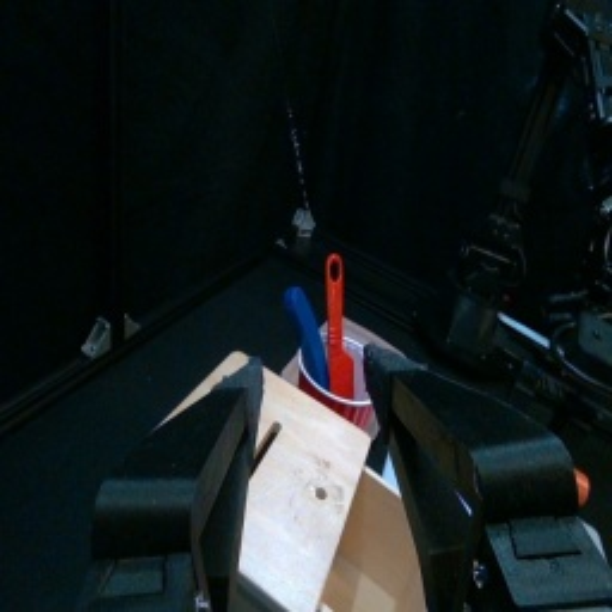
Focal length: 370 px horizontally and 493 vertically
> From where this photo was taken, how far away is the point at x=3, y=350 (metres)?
around 0.440 m
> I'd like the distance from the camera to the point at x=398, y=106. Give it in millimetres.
around 887 mm
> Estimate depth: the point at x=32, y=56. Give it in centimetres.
around 37.8 cm
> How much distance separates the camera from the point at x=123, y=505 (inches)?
around 2.5 in
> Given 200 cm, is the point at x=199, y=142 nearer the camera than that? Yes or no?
yes
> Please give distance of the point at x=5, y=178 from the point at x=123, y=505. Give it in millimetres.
around 452 mm
